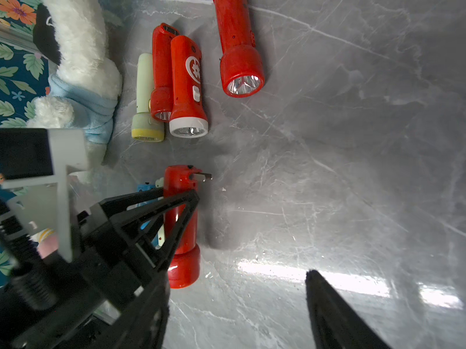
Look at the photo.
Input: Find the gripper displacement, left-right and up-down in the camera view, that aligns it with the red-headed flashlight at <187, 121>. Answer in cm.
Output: left 5.5, up 3.2
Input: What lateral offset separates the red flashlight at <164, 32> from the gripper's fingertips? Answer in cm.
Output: left 9.7
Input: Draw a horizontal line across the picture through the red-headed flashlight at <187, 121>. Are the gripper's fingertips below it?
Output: yes
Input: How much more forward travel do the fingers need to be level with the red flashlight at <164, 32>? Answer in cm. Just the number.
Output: 25.6
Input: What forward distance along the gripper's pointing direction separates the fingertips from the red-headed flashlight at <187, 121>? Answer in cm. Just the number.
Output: 16.9
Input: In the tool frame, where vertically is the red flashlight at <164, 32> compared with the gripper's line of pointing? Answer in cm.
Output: up 12.6
